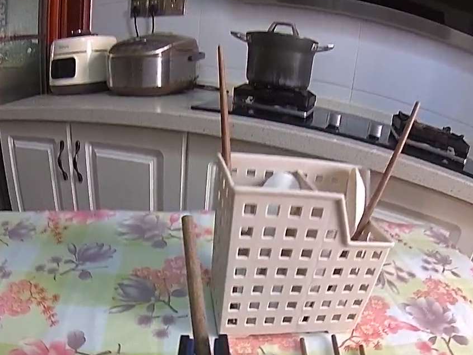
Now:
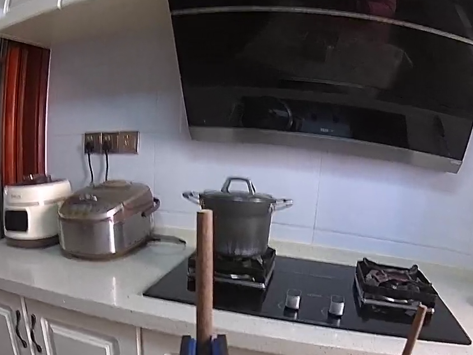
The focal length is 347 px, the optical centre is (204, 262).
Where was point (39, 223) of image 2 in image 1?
[86, 69]
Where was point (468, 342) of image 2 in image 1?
out of view
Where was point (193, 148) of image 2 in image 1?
[238, 9]
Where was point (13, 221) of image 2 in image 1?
[60, 70]
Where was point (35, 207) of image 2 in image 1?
[82, 55]
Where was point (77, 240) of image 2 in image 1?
[125, 76]
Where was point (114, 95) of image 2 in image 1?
out of view
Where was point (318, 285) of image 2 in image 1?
[356, 124]
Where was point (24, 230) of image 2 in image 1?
[71, 76]
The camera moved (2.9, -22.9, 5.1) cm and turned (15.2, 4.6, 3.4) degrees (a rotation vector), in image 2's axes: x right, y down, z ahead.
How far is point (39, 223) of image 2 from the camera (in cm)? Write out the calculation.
Same point in image 1: (86, 69)
Lens distortion: too large to triangulate
Estimated depth ≈ 107.8 cm
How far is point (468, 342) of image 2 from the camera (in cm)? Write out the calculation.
Same point in image 1: out of view, so can't triangulate
Estimated depth ≈ 60.2 cm
